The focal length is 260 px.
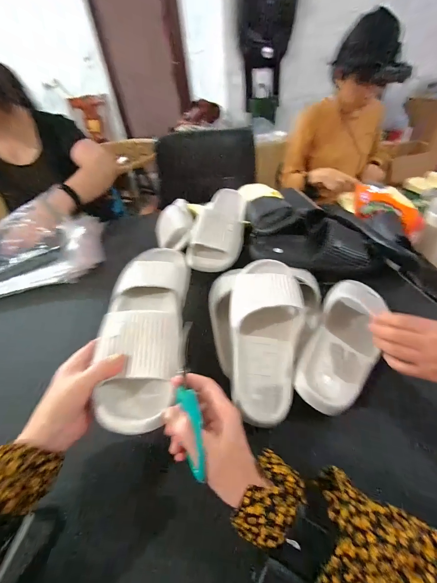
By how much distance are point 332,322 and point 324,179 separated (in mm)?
788

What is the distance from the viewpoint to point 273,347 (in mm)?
411

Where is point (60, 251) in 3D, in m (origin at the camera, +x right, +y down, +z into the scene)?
(-0.455, -0.115, 0.759)

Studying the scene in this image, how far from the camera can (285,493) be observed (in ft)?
0.836

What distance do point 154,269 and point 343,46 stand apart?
3.727ft

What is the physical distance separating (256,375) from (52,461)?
26.6 centimetres

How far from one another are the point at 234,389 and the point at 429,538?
0.758ft

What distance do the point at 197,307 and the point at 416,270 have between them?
51.0 centimetres

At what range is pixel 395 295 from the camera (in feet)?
1.991

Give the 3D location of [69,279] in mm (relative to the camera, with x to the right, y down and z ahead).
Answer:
(-387, -32, 684)

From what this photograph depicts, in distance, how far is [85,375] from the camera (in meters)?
0.308

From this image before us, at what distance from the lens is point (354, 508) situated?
0.795 ft

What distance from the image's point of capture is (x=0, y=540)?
241mm

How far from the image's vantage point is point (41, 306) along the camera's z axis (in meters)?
0.833

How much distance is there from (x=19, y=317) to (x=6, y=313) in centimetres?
3.5

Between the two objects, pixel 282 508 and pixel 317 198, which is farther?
pixel 317 198

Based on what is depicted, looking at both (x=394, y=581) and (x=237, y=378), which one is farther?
(x=237, y=378)

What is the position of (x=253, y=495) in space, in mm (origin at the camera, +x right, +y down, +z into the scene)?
(33, 193, 249)

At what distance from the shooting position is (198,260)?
23.74 inches

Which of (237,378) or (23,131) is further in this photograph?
(23,131)

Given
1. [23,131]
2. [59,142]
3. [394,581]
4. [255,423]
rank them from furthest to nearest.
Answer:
[59,142], [23,131], [255,423], [394,581]

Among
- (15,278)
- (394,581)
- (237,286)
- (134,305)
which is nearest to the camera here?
(394,581)

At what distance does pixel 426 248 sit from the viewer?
0.659 meters
